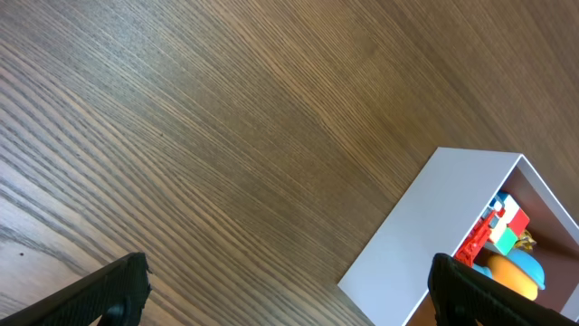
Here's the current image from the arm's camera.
fingertip approach offset of the blue cap (centimetres): 16.5
sideways offset of the blue cap from fingertips (centimetres): 24.4 right
